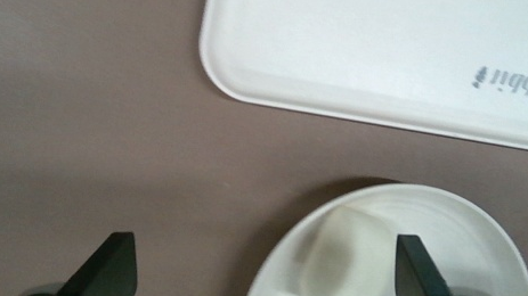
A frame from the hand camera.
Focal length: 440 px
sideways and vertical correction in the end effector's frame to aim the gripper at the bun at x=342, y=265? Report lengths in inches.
1.5 to the right, 1.8 down
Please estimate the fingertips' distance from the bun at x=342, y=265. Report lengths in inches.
4.1
